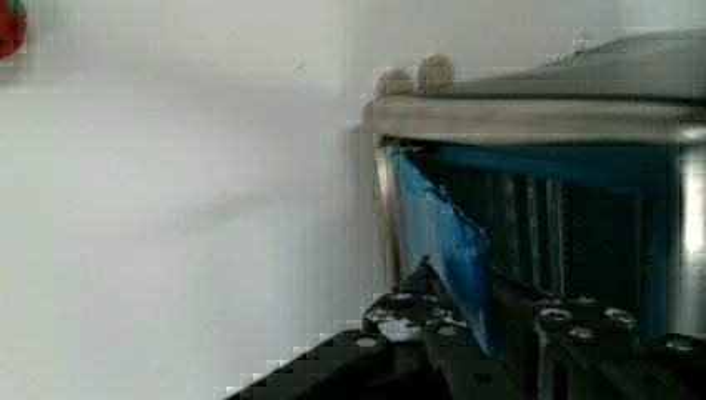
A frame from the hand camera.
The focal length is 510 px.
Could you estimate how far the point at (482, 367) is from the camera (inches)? 3.6in from the camera.
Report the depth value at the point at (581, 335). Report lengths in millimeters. Roughly 113mm.
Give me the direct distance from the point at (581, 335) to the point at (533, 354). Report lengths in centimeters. Approximately 2.1cm.
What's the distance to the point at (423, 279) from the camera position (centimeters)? It's about 14.9cm away.
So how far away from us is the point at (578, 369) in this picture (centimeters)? 10.8cm, roughly.
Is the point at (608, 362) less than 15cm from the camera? yep
